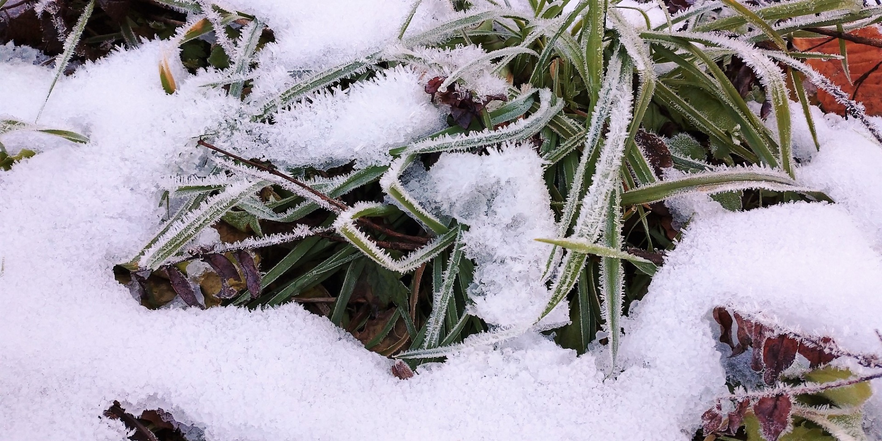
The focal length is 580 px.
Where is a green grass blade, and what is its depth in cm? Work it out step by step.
Position in the image: (715, 184)
Opposite edges: (622, 195), (827, 197)
Size in pixels = √((827 − 622)² + (197 − 195)²) = 205 px
Real size ≈ 8.7 cm
Distance = focal length × real size ÷ size in pixels = 580 × 8.7 ÷ 205 = 24.6 cm
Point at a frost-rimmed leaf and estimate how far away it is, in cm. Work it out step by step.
Position in the image: (595, 196)
Opposite edges: (537, 321), (629, 81)
Size in pixels = √((629 − 537)² + (321 − 81)²) = 257 px
Real size ≈ 10.2 cm
Distance = focal length × real size ÷ size in pixels = 580 × 10.2 ÷ 257 = 23.0 cm
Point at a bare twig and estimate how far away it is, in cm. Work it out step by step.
Position in the image: (318, 194)
Opposite edges: (199, 139), (425, 243)
Size in pixels = √((425 − 199)² + (243 − 139)²) = 249 px
Real size ≈ 10.6 cm
Distance = focal length × real size ÷ size in pixels = 580 × 10.6 ÷ 249 = 24.7 cm
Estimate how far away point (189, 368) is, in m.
0.24
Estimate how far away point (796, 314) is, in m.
0.24
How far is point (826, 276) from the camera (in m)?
0.24
